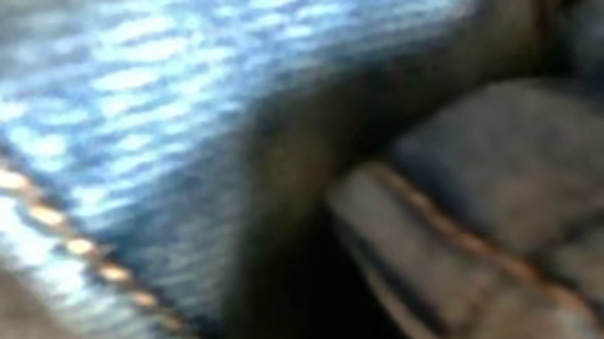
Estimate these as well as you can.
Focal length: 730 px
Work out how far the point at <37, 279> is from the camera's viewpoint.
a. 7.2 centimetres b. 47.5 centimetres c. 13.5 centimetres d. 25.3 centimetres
a
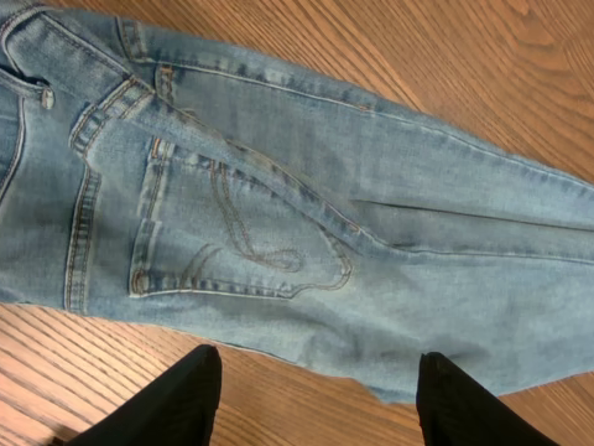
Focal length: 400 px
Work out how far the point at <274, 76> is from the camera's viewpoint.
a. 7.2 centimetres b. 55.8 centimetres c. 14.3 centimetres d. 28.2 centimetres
d
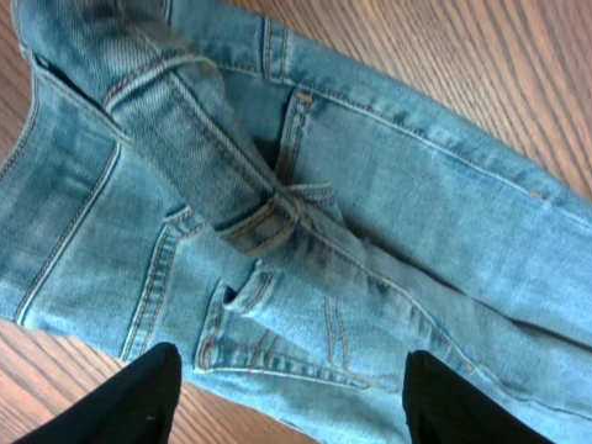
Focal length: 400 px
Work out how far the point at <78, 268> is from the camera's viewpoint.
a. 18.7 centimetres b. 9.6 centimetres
a
